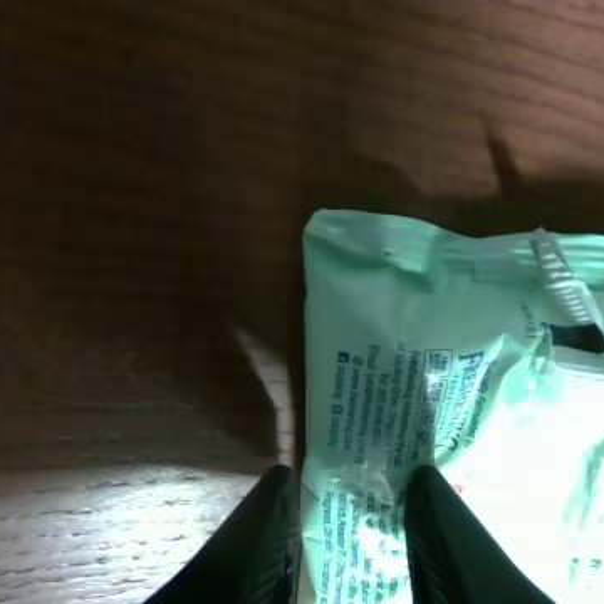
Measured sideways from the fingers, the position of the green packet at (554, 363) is 3 centimeters right.
